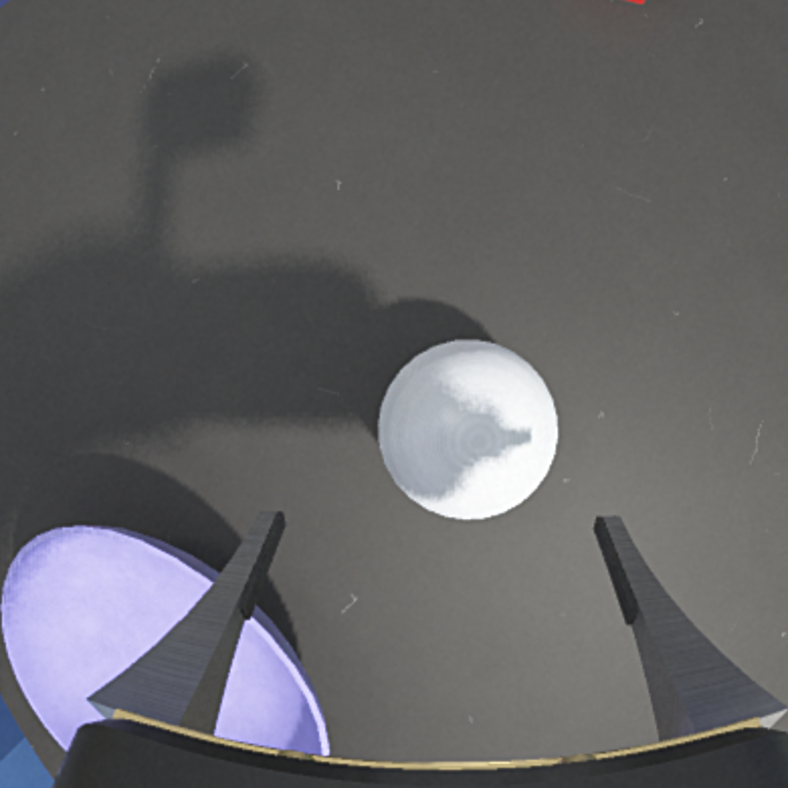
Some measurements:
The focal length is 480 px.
How far forward of the tool tip is the bowl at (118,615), along the tool axis (cm)? Digits only.
Answer: 3.8
How far forward of the tool tip is the ball, along the tool axis (cm)? Digits only.
Answer: 3.7
How far forward of the tool tip is the surface at (469,724), along the tool axis (cm)? Digits only.
Answer: 2.7
How far forward of the tool tip is the surface at (395,170), along the tool axis (cm)? Digits only.
Answer: 14.2
left/right distance from the fingertips to the ball
In cm, please. Digits only. Use signs: + is right.
Answer: 0.8
Is the bowl leftward or rightward of the gripper?
Answer: left
